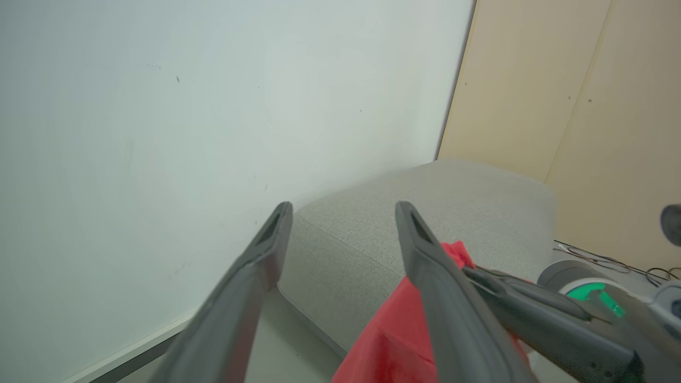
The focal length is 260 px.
The Euclidean distance from the surface at (x=622, y=61) to the surface at (x=62, y=223) measures 170.4 cm.
Looking through the camera, the surface at (x=622, y=61) is about 92.4 cm away.
The distance from the surface at (x=370, y=39) to the surface at (x=527, y=105) is 84.1 cm.
distance from the surface at (x=171, y=291) to the surface at (x=556, y=180) is roughly 152.6 cm
The estimated depth of the surface at (x=483, y=185) from the camera is 79.4 cm.
The surface at (x=171, y=291) has a depth from the camera of 54.0 cm.
Between the surface at (x=62, y=223) and the surface at (x=527, y=105), the lens is nearest to the surface at (x=62, y=223).
The depth of the surface at (x=370, y=39) is 77.5 cm.
